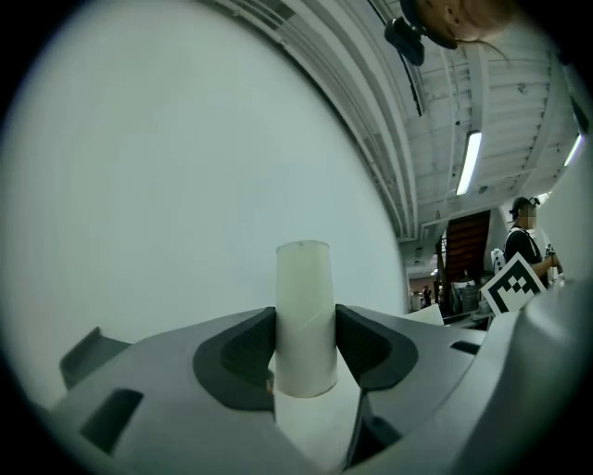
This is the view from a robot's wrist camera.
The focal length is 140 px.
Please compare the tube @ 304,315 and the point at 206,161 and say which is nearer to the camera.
the tube @ 304,315
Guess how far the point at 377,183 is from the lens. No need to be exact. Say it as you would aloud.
one hundred sixty-two centimetres
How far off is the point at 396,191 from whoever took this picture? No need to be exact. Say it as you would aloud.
one hundred eighty centimetres
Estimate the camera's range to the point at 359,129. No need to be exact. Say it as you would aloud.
one hundred eight centimetres
